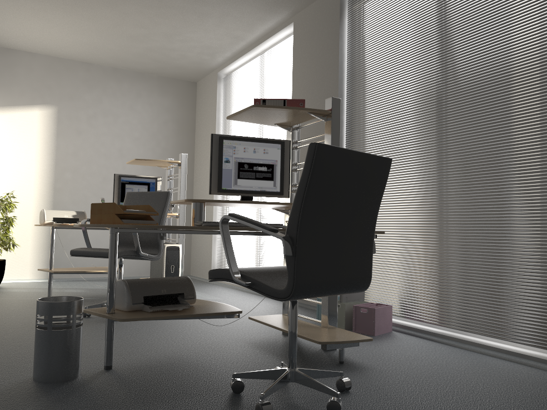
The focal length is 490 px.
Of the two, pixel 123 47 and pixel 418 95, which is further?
pixel 123 47

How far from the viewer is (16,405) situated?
1.97 m

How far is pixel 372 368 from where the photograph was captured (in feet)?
8.63

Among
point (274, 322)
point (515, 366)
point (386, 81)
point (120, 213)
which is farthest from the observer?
point (386, 81)

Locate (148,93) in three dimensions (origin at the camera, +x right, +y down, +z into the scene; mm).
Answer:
(-1830, -1635, 7236)

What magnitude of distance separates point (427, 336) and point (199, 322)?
5.54 feet

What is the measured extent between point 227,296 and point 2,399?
336cm

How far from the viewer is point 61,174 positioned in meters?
6.61

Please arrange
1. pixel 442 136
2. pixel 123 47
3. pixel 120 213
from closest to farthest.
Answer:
pixel 120 213 < pixel 442 136 < pixel 123 47

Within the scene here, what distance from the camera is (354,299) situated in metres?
3.77

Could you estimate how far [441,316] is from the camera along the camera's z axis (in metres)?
3.41

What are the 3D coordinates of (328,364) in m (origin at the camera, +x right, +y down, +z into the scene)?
(0.30, 0.87, 2.68)

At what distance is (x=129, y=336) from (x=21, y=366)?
811 millimetres

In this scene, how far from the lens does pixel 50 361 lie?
2.26 meters

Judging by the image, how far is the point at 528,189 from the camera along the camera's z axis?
9.49 feet

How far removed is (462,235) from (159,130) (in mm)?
5150

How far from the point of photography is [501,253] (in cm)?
303

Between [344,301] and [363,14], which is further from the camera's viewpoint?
[363,14]

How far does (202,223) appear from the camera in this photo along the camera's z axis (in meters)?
2.48

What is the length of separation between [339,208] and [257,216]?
389cm

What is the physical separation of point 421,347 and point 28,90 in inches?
229

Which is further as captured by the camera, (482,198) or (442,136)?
(442,136)

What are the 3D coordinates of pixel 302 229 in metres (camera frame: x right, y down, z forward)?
(0.11, 0.09, 1.84)
